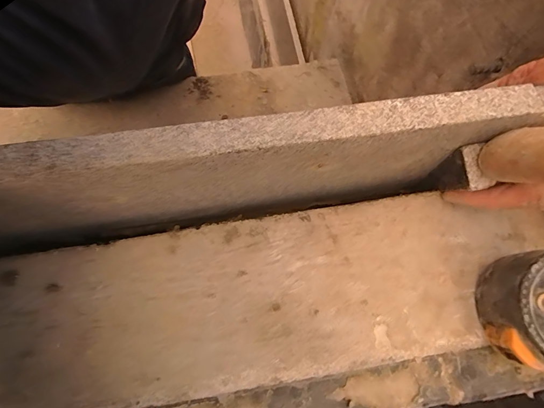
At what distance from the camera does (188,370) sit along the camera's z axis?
0.629 ft

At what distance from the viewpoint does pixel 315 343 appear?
0.205m

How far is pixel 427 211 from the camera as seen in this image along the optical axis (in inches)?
9.43

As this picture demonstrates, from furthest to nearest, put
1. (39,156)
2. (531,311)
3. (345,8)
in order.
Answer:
(345,8) > (531,311) > (39,156)

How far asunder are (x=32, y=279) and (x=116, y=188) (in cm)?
9.5

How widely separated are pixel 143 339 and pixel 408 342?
16.5 cm

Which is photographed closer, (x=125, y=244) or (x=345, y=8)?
(x=125, y=244)

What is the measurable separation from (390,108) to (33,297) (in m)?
0.237

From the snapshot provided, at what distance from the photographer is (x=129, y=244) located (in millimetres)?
209

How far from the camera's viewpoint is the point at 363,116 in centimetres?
16.7

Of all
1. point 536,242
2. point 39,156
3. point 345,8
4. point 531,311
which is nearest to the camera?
point 39,156

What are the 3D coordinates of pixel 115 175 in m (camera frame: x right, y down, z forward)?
(-0.077, -0.014, 0.151)

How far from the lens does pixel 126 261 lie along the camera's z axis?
0.676 feet

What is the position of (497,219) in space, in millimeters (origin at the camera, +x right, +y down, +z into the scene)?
(158, 11, 243)

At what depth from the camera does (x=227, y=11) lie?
1.800m

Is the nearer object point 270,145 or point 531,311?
point 270,145

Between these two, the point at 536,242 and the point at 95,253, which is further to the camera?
the point at 536,242

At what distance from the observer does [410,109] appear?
0.560 feet

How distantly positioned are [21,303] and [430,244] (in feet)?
0.887

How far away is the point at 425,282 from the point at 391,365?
0.058 meters

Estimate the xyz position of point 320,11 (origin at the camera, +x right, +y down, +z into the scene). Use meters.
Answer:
(0.128, -0.522, 0.884)

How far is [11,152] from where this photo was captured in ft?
0.446

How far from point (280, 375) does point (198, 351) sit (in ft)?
0.170
